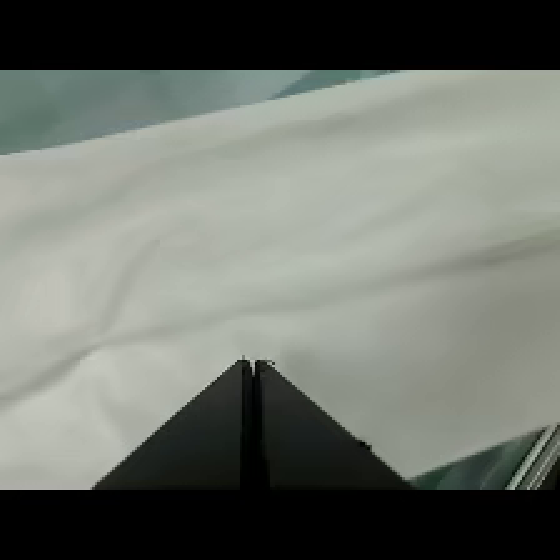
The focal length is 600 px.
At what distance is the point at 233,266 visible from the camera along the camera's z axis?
0.979ft

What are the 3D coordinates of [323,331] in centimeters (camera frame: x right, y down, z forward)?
(3.5, 2.3, 33.3)

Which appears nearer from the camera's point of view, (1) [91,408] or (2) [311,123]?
(1) [91,408]

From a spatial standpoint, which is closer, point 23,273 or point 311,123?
point 23,273

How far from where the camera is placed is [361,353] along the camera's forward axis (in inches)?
13.82

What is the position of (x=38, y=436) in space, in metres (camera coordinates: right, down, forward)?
(-0.091, 0.060, 0.246)

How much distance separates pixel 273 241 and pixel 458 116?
139mm

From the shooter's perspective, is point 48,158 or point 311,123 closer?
point 48,158

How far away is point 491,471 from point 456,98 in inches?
10.11

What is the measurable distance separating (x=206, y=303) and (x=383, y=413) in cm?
14.3

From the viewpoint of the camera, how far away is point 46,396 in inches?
9.73

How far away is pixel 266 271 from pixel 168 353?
0.068 metres

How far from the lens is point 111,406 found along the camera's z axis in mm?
263

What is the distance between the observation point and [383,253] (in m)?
0.350

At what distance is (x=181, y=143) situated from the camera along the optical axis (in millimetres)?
280

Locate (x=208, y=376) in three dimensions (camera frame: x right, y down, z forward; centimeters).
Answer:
(-2.5, 4.2, 29.1)

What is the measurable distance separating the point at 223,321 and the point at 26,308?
9.3cm

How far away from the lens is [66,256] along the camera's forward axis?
0.251 m

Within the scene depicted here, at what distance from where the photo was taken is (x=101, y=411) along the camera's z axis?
26.1 centimetres

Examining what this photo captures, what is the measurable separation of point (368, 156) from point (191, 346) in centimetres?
14.8

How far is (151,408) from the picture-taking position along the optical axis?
0.274 meters
